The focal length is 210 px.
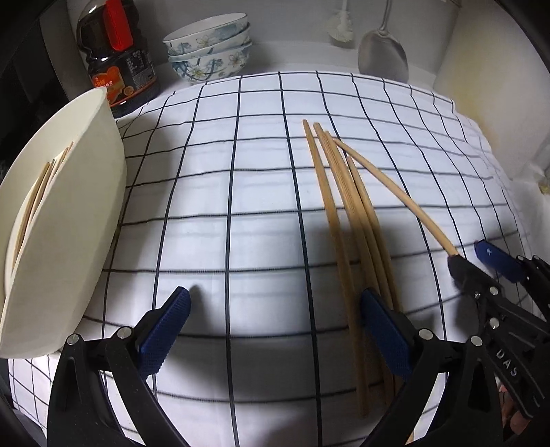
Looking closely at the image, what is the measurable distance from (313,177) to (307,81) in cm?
14.6

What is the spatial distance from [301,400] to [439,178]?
0.221 meters

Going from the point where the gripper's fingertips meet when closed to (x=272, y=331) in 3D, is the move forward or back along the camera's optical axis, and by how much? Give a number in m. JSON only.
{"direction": "back", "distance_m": 0.024}

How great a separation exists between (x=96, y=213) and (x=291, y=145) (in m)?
0.159

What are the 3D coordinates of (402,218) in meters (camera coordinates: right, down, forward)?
(0.096, -0.008, 0.138)

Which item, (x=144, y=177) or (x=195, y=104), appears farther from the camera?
(x=195, y=104)

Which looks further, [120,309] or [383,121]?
[383,121]

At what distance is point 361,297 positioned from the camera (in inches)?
4.25

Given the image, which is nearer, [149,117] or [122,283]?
[122,283]

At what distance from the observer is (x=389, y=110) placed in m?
0.203

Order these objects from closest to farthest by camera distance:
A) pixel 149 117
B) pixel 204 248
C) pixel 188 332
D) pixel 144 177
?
1. pixel 188 332
2. pixel 204 248
3. pixel 144 177
4. pixel 149 117

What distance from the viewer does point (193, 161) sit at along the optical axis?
0.537 feet

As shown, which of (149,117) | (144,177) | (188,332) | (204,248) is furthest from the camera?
(149,117)

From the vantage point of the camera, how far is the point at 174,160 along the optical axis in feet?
0.544

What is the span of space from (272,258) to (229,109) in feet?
0.544

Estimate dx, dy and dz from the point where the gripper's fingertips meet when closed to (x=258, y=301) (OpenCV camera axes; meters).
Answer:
(-0.009, 0.005, -0.016)

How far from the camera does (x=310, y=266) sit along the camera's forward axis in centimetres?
12.4

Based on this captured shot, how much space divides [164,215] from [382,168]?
18.1 centimetres

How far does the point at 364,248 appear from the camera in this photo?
12.5cm

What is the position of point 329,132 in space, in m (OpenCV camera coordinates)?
(0.052, -0.092, 0.180)

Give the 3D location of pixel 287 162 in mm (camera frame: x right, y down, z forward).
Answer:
(10, -53, 162)

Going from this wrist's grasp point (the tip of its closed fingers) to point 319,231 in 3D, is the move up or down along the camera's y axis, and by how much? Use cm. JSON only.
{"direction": "up", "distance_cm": 3.4}

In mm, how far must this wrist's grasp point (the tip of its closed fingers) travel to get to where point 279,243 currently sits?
26

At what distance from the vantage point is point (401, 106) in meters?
0.206

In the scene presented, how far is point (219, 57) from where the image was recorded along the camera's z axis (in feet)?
0.602

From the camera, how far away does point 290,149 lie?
17.0 centimetres

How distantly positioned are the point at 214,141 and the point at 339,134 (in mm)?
117
